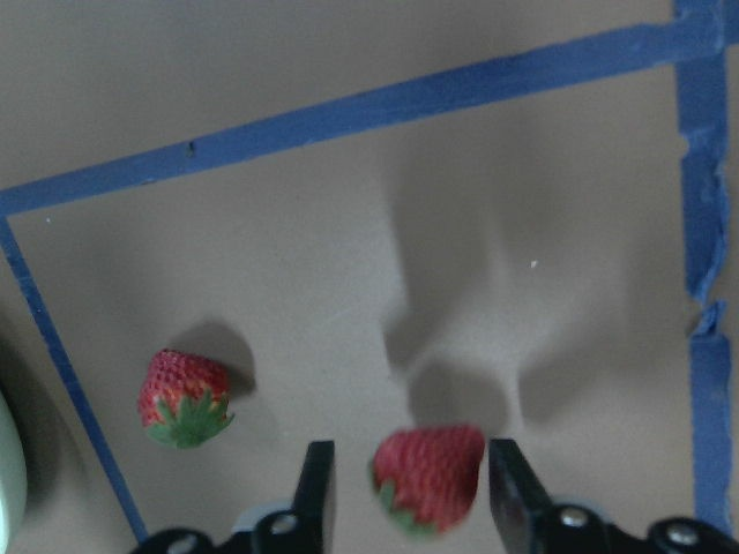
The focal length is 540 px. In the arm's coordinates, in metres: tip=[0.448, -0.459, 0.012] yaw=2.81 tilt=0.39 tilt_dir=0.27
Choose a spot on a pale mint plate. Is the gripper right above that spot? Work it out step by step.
Pale mint plate: at (12, 453)
Where the gripper would land: (411, 471)
Offset right in the image ≈ -0.181 m
Offset up in the image ≈ -0.036 m (measured parallel to the ground, though from here the point appears above the landing spot)
Image right, in the arm's axes = (cos(yaw), sin(yaw)) = (cos(2.81), sin(2.81)) = (-0.946, 0.326)
Image up, in the arm's axes = (-sin(yaw), cos(yaw)) = (-0.326, -0.946)
Move = offset right × image right + offset up × image up = -0.181 × (-0.946, 0.326) + (-0.036) × (-0.326, -0.946) = (0.183, -0.025) m
Goal = tip + move = (0.448, -0.459) + (0.183, -0.025) = (0.631, -0.484) m
Distance to move = √(0.183² + (-0.025)²) = 0.185 m
Lined up (within 0.02 m)? 0.185 ≥ 0.02, so no
